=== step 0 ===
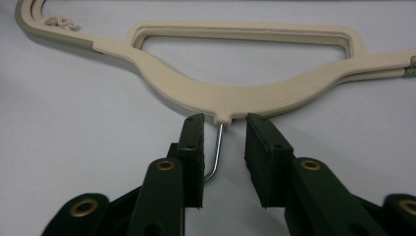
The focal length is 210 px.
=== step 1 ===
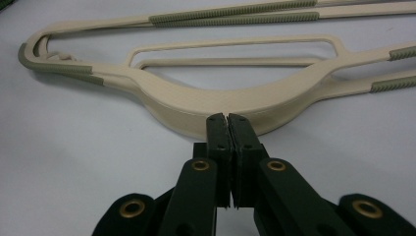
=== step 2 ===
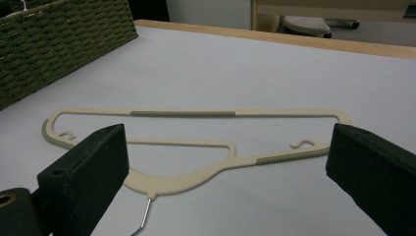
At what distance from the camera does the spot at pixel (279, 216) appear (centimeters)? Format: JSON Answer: {"result_cm": 17.8}
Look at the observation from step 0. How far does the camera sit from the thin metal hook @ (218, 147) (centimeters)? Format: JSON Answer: {"result_cm": 11.6}
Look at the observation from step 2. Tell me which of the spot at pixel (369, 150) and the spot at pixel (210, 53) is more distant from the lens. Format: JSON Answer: {"result": "spot at pixel (210, 53)"}
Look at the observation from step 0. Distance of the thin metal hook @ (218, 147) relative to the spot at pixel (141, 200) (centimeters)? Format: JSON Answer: {"result_cm": 6.5}
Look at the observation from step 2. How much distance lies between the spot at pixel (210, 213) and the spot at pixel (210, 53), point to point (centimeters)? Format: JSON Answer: {"result_cm": 31.2}
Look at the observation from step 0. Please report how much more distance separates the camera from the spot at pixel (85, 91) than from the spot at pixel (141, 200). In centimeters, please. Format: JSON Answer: {"result_cm": 9.4}
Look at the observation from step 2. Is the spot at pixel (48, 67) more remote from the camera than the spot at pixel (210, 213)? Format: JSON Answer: {"result": true}
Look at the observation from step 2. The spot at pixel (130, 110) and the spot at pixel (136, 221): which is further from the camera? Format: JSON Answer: {"result": "spot at pixel (130, 110)"}
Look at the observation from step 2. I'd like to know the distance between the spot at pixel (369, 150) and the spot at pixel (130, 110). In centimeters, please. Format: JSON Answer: {"result_cm": 29.0}
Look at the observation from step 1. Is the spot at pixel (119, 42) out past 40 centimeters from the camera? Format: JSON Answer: {"result": false}
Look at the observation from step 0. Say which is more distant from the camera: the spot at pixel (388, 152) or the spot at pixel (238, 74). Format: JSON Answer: {"result": "spot at pixel (238, 74)"}
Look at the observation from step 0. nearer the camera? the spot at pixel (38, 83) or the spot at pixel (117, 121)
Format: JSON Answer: {"result": "spot at pixel (117, 121)"}
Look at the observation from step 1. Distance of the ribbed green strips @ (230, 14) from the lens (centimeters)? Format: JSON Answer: {"result_cm": 19.2}
